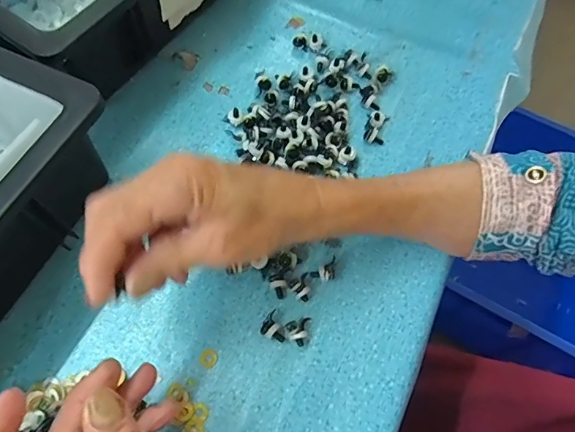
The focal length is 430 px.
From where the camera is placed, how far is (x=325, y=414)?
274 mm

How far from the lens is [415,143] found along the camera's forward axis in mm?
368

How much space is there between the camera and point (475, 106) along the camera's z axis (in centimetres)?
38.3

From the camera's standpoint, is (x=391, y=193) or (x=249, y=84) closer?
(x=391, y=193)

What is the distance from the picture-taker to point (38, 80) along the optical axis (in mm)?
276

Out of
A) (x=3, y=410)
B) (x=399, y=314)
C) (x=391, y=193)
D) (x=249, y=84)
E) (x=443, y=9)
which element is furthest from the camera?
(x=443, y=9)

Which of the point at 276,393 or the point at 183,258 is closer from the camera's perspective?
the point at 183,258

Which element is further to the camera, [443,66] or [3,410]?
[443,66]

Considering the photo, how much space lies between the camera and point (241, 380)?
283 mm

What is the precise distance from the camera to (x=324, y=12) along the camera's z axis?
428mm

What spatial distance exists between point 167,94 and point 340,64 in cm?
15.9

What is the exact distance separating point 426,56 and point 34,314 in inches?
15.50

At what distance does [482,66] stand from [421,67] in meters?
0.060

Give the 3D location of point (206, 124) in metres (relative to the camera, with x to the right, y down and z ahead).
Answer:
(-0.070, -0.079, 0.371)

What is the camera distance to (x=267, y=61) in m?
0.403

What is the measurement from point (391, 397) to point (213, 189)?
18.1 centimetres

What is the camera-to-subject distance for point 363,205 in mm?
258

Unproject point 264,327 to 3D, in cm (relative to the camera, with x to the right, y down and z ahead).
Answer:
(-1.6, 7.6, 29.1)

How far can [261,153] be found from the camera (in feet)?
1.117

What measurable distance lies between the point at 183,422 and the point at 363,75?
0.320 meters

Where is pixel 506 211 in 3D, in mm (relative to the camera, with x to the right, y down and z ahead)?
(143, -3, 277)

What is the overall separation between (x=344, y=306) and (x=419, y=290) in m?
0.056

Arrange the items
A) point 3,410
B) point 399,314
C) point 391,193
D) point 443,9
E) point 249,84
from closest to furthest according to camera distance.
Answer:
point 3,410, point 391,193, point 399,314, point 249,84, point 443,9
